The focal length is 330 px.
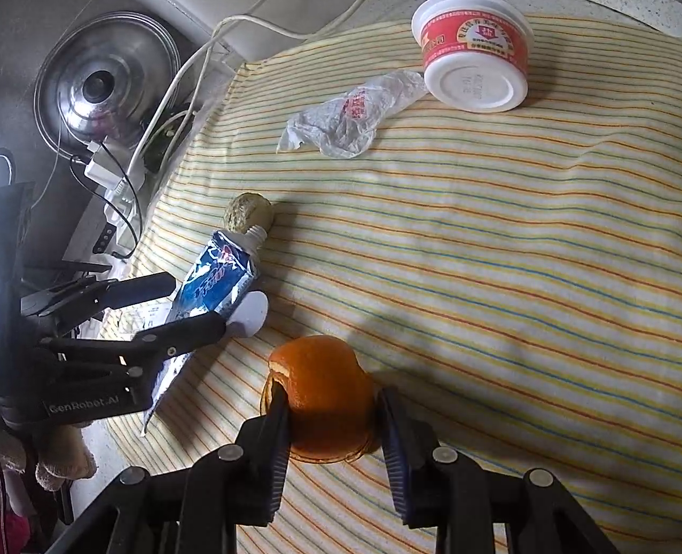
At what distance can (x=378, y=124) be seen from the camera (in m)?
0.196

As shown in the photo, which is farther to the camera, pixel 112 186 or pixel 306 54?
pixel 112 186

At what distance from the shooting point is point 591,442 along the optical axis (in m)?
0.077

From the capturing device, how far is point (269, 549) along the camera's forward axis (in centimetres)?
12.0

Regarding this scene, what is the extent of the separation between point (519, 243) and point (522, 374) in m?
0.055

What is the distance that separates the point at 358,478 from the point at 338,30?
373 millimetres

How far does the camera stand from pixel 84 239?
55.7cm

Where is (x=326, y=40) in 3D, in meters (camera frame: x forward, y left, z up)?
(0.281, 0.013, 0.250)

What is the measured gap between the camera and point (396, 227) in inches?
6.52

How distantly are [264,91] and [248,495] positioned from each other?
1.188 feet

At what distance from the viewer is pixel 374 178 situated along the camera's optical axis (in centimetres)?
18.7

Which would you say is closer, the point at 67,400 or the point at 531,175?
the point at 67,400

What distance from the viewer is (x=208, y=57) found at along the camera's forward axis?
347mm

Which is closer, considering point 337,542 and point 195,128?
point 337,542

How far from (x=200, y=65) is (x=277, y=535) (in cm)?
70.4

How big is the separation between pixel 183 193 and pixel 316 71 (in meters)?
0.182

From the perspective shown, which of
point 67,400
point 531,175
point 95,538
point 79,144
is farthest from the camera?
point 79,144

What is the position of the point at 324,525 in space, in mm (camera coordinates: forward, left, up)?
(113, 7, -108)

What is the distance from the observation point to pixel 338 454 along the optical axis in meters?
0.100

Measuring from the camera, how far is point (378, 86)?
19.9 centimetres

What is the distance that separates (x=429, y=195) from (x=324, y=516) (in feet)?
0.531

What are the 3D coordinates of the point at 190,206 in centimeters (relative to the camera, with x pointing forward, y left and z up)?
(29.9, 14.8, 7.3)

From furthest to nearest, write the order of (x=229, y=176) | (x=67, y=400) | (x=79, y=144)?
(x=79, y=144) > (x=229, y=176) > (x=67, y=400)
